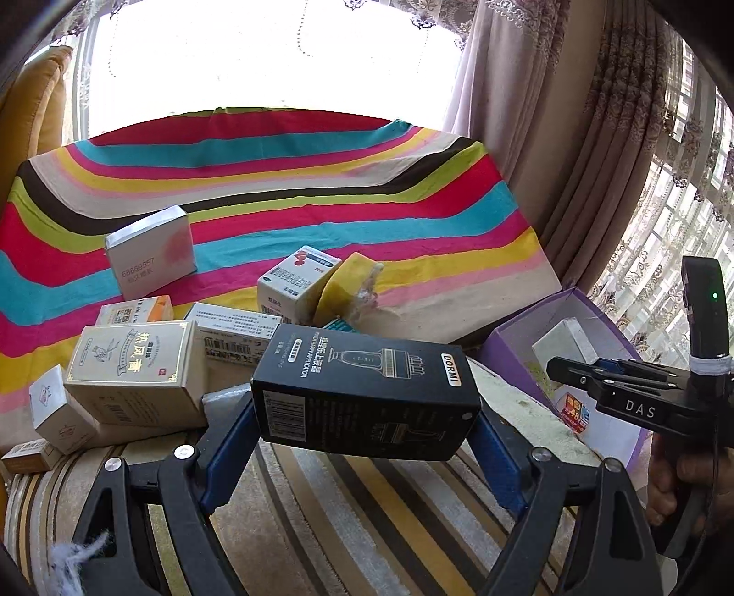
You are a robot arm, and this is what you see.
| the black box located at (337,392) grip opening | 0.047 m |
